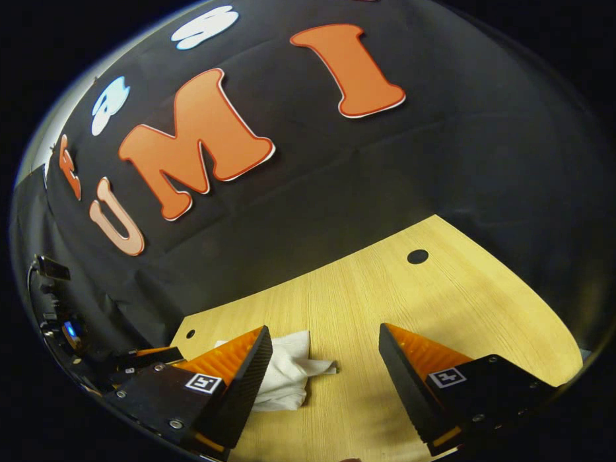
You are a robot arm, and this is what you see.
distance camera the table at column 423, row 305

0.333 m

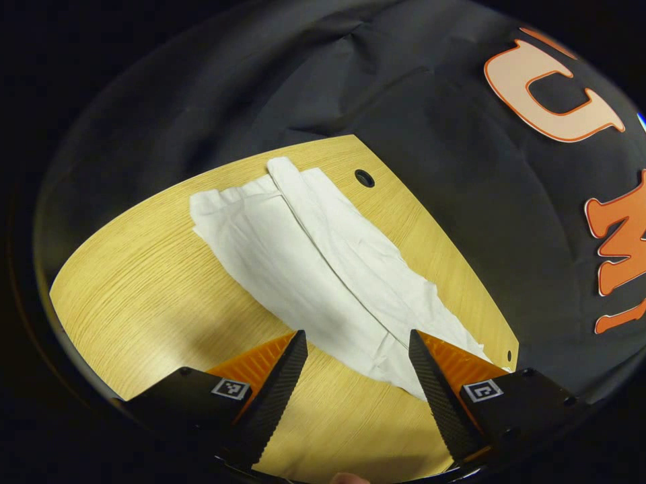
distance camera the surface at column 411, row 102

0.384 m

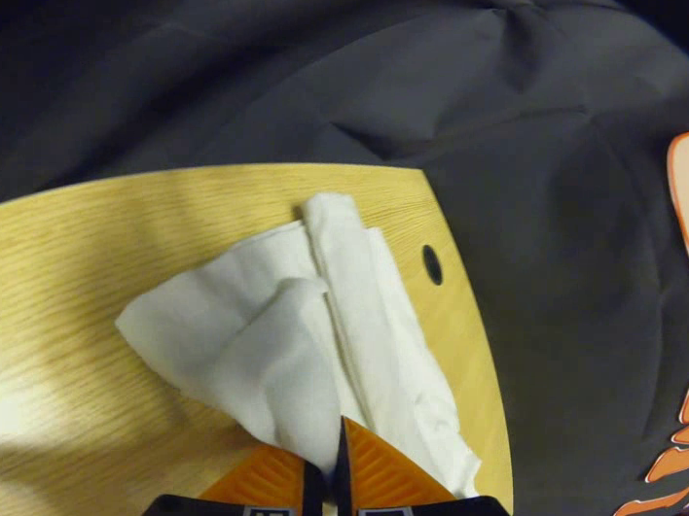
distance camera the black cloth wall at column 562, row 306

0.407 m

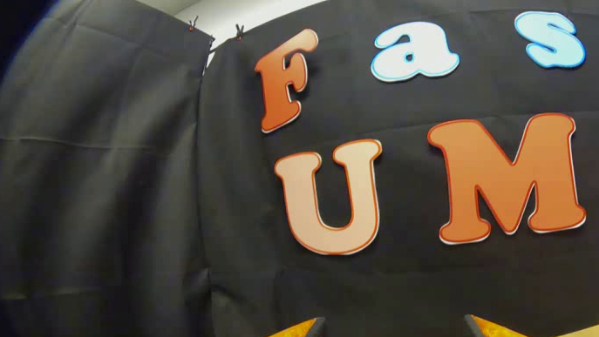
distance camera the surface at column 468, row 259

0.497 m

